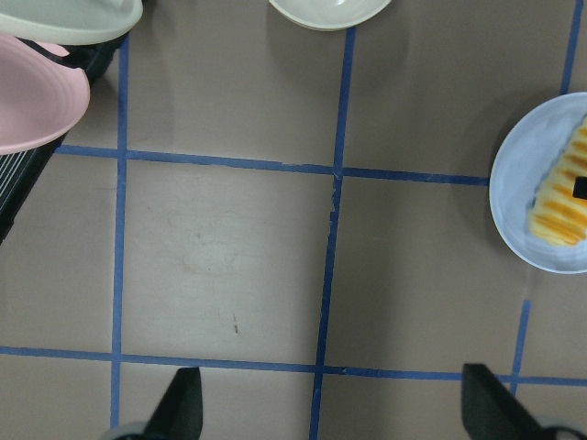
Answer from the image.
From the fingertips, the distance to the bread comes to 0.400 m.
